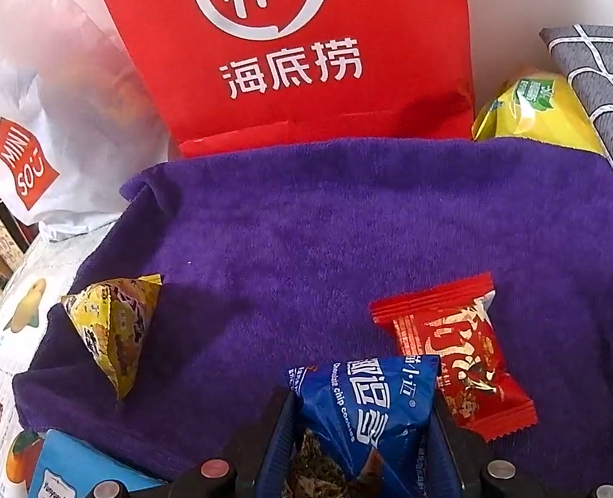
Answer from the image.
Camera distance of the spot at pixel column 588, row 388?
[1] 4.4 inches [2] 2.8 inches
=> [1]
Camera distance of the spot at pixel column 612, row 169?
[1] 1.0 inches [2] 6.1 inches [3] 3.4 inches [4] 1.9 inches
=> [2]
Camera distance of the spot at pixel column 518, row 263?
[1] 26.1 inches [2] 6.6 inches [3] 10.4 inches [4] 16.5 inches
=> [2]
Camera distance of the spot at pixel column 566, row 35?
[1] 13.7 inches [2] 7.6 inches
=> [2]
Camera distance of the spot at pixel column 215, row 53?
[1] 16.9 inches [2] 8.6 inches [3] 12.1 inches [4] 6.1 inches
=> [2]
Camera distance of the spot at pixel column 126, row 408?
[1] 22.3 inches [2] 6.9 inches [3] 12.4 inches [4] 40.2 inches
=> [2]
